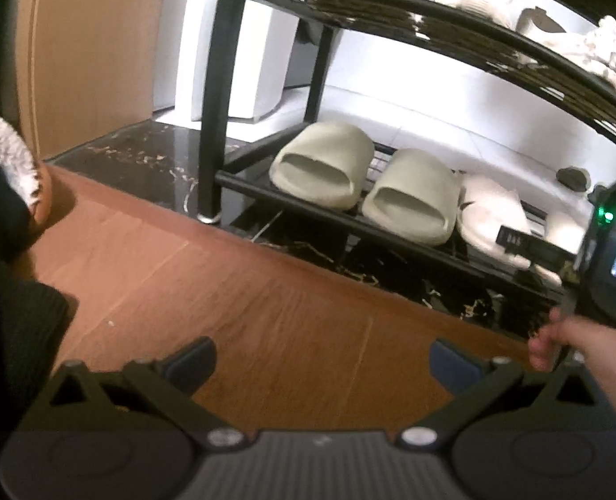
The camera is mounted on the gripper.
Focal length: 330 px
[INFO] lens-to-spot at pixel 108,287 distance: 242 millimeters.
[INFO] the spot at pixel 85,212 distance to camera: 317 millimeters.
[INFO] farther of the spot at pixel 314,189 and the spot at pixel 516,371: The spot at pixel 314,189.
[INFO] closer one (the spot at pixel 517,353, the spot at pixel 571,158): The spot at pixel 517,353.
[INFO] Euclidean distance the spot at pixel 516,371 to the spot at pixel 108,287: 283 millimeters.
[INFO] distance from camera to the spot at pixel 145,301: 240 millimeters.
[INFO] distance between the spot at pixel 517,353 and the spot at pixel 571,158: 1532 millimeters.
